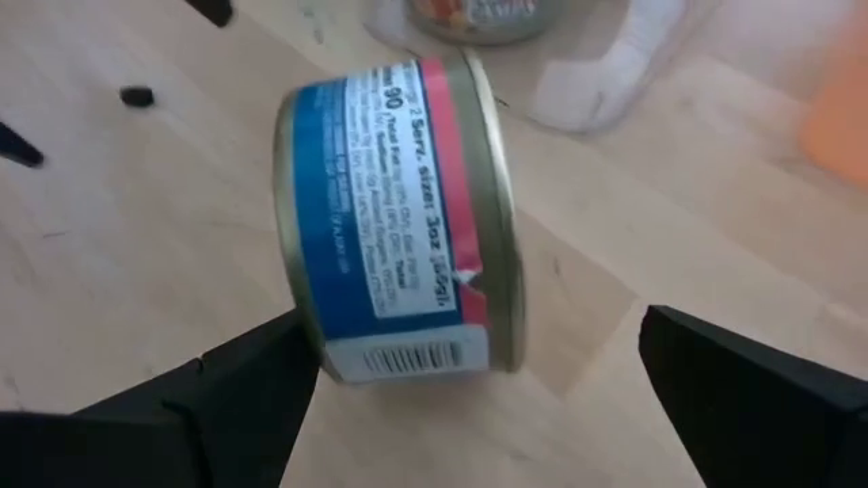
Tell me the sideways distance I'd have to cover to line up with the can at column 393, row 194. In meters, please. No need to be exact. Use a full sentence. The lateral move that lines the hand up with the can at column 393, row 194 is 0.02 meters to the left.
